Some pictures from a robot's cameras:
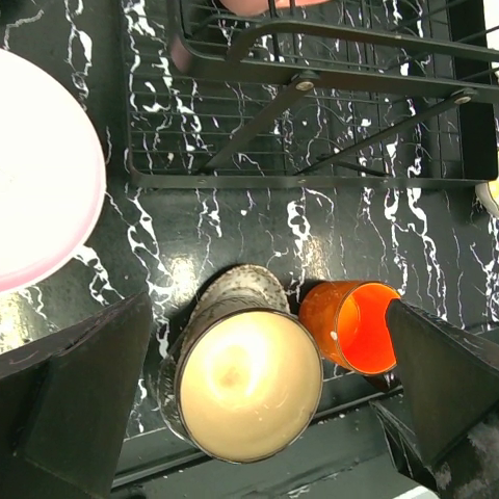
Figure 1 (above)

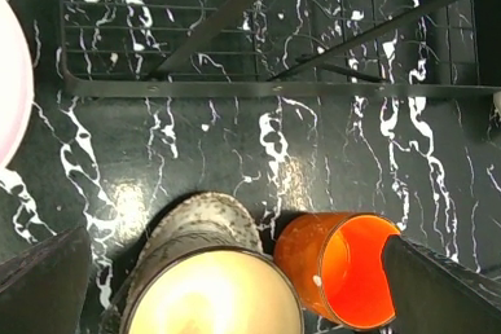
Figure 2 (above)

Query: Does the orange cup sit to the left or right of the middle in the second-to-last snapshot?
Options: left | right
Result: right
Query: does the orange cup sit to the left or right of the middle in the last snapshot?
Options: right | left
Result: right
